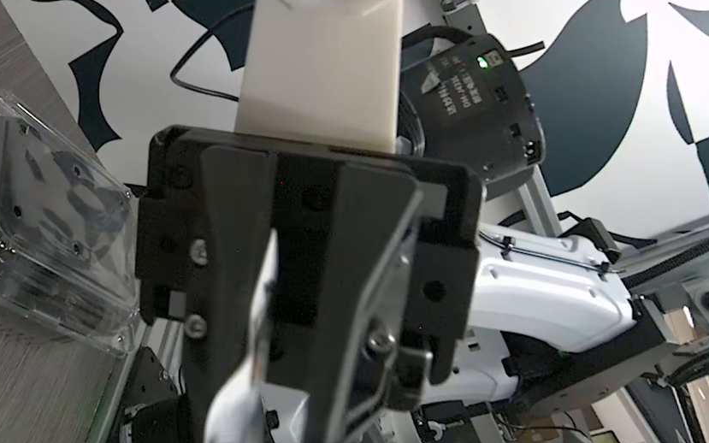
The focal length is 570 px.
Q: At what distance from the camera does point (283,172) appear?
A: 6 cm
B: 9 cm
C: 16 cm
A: C
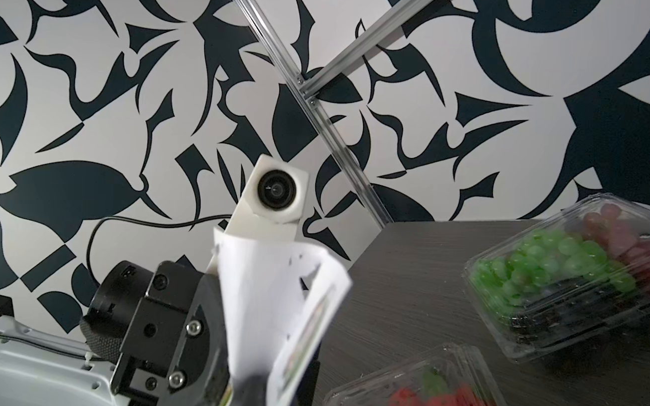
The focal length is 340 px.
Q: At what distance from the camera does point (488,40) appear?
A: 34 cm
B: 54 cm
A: B
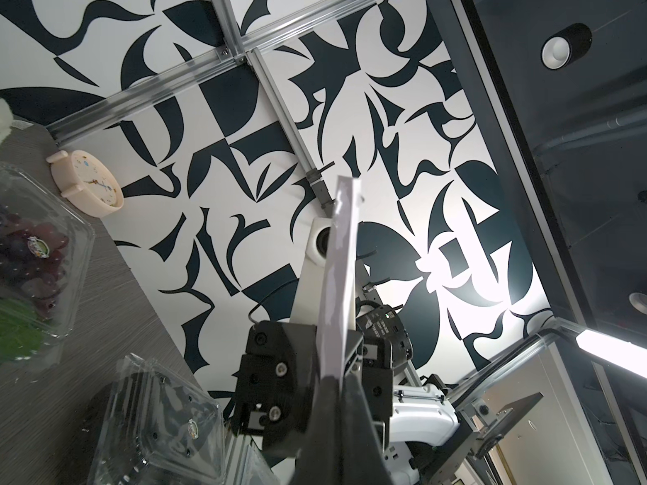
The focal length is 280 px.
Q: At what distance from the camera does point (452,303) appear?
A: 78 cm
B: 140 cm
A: A
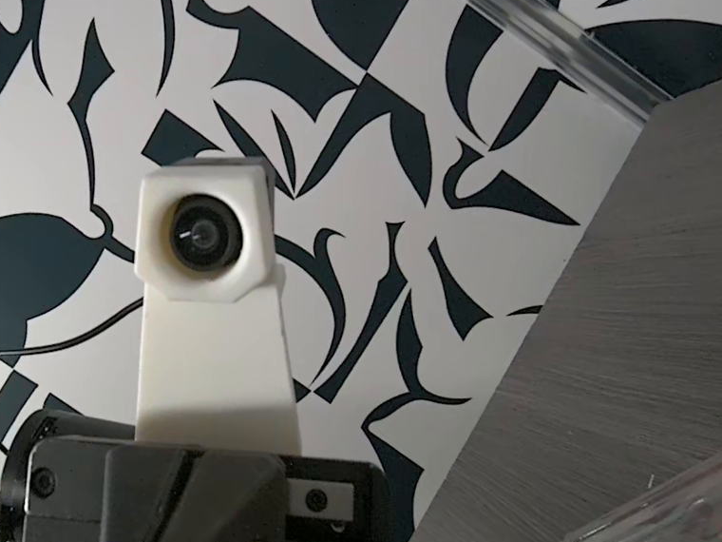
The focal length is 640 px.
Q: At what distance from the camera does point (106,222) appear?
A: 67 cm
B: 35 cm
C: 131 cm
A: A
